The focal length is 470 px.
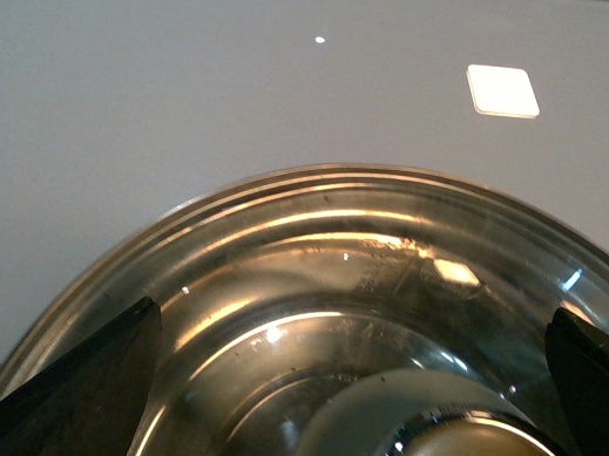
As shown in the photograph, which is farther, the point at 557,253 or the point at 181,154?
the point at 181,154

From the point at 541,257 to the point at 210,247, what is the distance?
13.8cm

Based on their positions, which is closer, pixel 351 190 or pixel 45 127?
pixel 351 190

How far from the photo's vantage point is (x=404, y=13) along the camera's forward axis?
49.7 centimetres

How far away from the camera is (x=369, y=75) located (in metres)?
0.437

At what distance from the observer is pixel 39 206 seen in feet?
1.086

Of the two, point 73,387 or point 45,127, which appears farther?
point 45,127

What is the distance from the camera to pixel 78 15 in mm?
453

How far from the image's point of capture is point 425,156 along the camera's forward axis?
0.387 m

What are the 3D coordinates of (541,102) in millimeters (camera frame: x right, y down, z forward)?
(226, -120, 439)

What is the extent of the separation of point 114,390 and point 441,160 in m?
0.350

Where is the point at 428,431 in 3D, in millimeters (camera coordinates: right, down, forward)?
(22, 36, 83)

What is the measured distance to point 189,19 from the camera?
46.2cm

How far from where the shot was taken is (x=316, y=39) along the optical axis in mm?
460

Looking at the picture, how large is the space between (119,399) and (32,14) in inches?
19.40

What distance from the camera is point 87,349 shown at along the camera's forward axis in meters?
0.081

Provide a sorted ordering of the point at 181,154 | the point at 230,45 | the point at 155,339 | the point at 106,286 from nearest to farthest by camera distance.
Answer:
1. the point at 155,339
2. the point at 106,286
3. the point at 181,154
4. the point at 230,45

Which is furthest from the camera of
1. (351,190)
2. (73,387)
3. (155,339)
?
(351,190)

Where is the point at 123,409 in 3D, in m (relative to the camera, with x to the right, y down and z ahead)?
(-0.033, 0.033, 0.086)

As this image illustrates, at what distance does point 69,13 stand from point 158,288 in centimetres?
40.3

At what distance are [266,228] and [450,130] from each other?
0.272 meters

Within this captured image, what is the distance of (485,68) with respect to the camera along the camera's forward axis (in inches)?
17.92

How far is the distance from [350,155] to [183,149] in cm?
13.3
